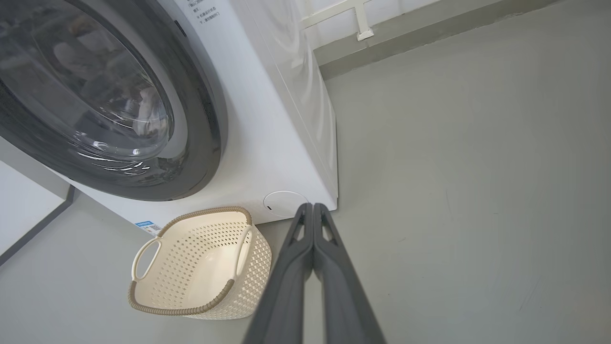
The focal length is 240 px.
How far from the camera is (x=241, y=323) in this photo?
1.482ft

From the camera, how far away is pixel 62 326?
65.4 cm

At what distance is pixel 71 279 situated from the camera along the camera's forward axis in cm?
80.6

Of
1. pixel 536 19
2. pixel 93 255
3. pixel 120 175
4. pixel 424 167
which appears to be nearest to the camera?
pixel 120 175

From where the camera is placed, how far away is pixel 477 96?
0.596 m

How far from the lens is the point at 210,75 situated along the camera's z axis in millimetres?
304

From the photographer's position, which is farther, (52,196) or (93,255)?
(52,196)

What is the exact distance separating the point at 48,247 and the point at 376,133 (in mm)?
1641

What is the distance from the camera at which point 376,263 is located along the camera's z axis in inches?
16.49

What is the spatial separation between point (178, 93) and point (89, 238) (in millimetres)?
1087

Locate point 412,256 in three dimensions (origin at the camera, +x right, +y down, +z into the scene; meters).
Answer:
(0.187, 0.152, 0.400)

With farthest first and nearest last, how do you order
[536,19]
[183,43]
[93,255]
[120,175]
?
1. [93,255]
2. [536,19]
3. [120,175]
4. [183,43]

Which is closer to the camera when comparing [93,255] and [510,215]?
[510,215]

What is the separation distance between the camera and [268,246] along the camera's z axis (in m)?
0.497

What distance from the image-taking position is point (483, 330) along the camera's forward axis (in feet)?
0.970

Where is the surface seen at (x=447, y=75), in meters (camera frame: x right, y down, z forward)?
(0.443, -0.291, 0.708)

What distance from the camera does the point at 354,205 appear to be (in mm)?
524

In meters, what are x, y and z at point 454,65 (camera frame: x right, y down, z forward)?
(0.480, -0.334, 0.729)

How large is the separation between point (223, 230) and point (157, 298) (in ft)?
0.645

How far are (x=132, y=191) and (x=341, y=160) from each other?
0.488 metres

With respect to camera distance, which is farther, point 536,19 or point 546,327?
point 536,19

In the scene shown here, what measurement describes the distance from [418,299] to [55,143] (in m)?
0.703

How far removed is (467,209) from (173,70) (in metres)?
0.510
